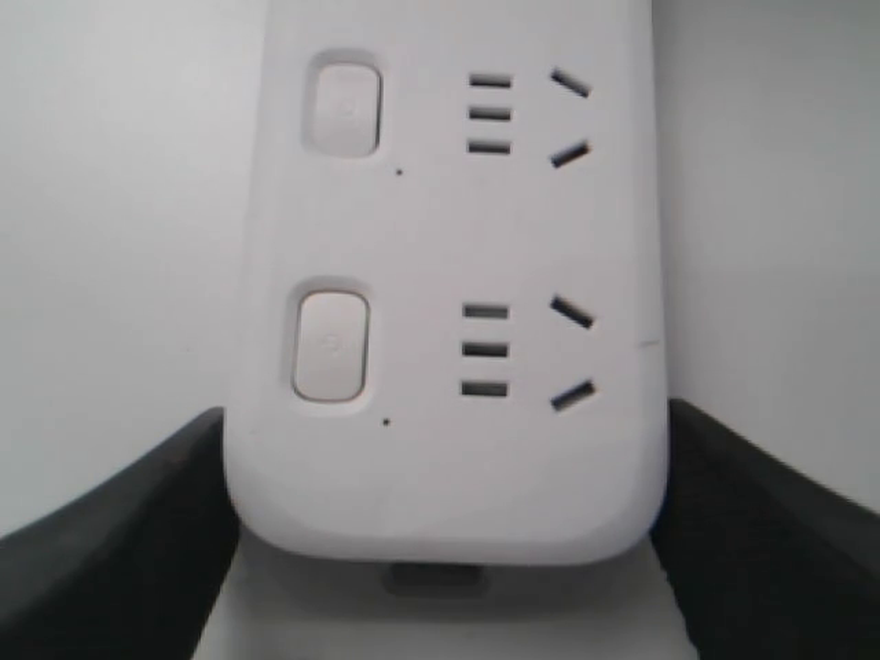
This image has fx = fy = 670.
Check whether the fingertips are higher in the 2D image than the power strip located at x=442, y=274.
Nope.
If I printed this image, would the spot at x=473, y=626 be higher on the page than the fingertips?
Nope.
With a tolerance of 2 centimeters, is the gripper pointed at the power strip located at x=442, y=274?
Nope.
